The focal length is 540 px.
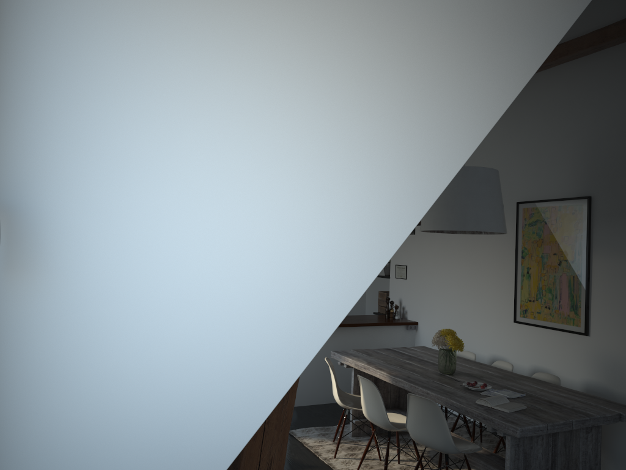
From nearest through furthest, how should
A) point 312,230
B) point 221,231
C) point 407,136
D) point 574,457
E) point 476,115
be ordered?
1. point 221,231
2. point 312,230
3. point 407,136
4. point 476,115
5. point 574,457

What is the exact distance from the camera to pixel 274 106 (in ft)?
3.85

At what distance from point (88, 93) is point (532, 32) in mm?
1178

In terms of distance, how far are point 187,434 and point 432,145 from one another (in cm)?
87

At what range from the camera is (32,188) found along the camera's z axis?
974mm

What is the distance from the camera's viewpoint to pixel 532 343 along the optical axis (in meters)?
5.11

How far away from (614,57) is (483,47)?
12.5 ft

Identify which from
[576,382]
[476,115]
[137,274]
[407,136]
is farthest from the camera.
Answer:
[576,382]

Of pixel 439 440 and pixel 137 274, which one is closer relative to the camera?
pixel 137 274

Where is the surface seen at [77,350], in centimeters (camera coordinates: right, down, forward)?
(-43, 21, 100)

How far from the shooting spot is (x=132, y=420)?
104 cm

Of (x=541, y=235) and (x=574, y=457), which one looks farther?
(x=541, y=235)

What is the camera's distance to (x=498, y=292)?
5534 millimetres

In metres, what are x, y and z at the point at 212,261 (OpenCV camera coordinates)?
(-0.21, 0.05, 1.11)

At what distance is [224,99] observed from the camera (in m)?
1.13

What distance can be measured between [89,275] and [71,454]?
1.08 ft

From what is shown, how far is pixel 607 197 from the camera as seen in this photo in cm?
448

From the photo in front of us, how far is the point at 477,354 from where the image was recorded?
577 centimetres

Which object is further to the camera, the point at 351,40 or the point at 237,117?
the point at 351,40

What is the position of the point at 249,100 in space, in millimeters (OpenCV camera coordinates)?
(-134, -286, 1149)

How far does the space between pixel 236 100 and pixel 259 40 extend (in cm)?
14

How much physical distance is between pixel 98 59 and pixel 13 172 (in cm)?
26

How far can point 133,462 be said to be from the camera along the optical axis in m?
1.04
